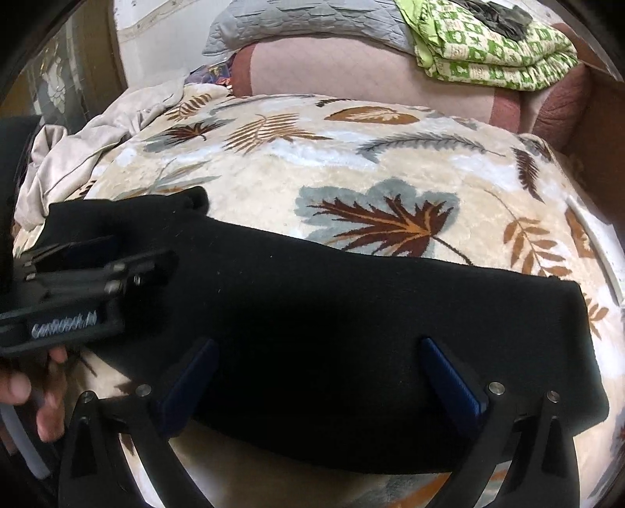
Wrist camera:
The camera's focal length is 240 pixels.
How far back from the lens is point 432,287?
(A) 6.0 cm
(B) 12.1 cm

B

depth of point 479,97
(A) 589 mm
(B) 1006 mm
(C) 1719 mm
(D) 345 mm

D

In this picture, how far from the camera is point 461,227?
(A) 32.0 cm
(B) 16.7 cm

B

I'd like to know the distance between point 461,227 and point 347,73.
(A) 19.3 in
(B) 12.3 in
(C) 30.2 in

A

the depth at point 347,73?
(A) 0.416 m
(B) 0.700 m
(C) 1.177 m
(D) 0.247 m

A

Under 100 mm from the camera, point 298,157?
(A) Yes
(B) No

B

